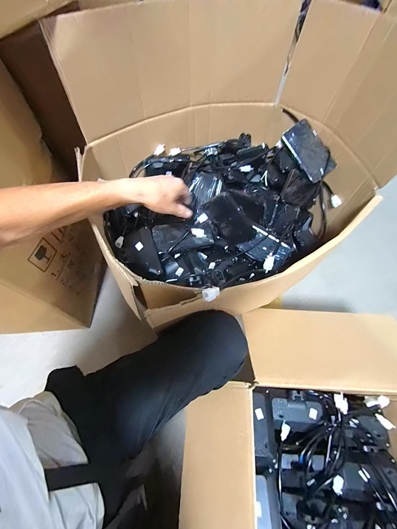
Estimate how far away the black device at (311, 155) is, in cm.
61.4
